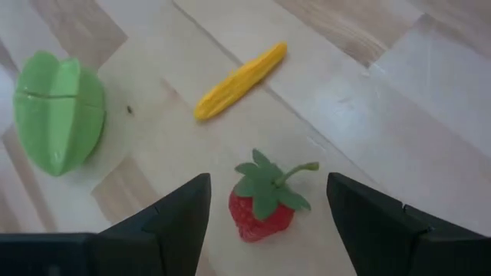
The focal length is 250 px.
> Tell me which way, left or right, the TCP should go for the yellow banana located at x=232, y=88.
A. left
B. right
A.
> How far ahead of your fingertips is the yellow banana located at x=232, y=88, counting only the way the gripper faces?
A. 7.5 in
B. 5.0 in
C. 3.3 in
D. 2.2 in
D.
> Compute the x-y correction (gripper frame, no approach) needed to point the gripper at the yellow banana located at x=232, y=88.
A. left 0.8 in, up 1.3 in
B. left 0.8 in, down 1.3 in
A.
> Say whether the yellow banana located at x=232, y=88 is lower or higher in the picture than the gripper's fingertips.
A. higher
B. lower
A.
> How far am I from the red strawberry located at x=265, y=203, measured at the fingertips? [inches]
0.4 in.
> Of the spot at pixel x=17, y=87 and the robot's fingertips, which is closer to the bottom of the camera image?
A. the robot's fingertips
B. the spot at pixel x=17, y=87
A.
